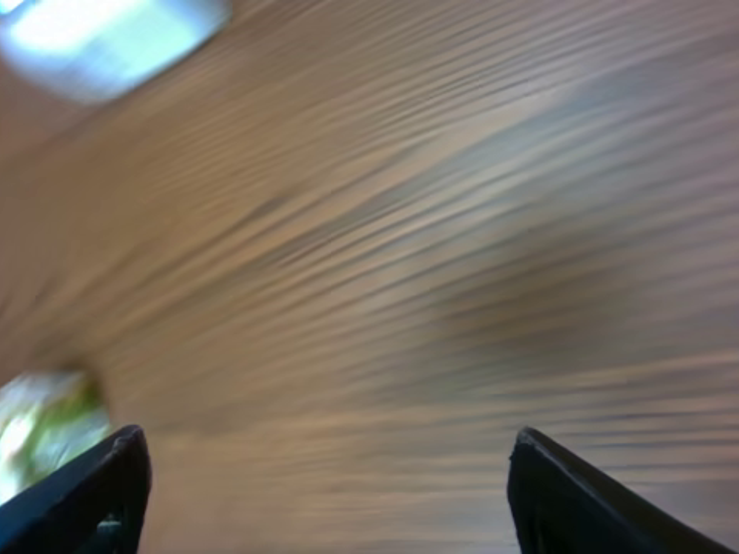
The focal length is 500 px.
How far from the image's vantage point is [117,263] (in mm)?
301

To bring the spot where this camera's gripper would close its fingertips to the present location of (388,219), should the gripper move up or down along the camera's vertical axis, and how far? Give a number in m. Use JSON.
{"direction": "up", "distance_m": 0.063}

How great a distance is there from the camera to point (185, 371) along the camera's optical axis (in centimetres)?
29.2

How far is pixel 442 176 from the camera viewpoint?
23.8cm

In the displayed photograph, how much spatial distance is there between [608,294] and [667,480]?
83mm

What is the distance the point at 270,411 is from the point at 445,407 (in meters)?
0.10

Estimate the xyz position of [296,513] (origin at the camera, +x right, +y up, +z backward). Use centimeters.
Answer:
(-4.1, -13.3, -27.8)

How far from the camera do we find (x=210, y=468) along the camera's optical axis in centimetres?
29.4

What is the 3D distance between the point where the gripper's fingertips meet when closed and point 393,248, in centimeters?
16.2

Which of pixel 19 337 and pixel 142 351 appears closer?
pixel 142 351

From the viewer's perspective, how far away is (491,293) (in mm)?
236

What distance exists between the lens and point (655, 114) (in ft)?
0.69

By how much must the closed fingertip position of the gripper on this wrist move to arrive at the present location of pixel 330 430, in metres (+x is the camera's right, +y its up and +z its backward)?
(-0.013, -0.048, -0.172)

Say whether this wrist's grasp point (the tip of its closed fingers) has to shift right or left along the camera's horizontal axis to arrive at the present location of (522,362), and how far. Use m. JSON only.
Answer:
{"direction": "right", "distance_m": 0.078}

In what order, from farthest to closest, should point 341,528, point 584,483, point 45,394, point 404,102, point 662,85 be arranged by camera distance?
point 45,394 > point 341,528 > point 404,102 > point 662,85 > point 584,483

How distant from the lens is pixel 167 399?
29.8 cm

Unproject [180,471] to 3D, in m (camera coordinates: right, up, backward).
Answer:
(-0.117, -0.121, -0.300)

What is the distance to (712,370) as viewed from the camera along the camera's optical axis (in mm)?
214

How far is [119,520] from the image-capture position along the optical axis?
0.08 metres

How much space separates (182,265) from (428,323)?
147 millimetres

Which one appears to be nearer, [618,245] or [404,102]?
[618,245]

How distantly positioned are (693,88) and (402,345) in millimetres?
161

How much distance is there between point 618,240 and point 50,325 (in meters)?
0.34

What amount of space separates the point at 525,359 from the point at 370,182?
11.1 centimetres

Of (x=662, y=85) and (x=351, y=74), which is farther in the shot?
(x=351, y=74)

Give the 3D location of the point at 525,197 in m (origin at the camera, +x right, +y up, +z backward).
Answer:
(0.069, 0.035, -0.228)

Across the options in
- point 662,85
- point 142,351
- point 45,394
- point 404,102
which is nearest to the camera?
point 662,85
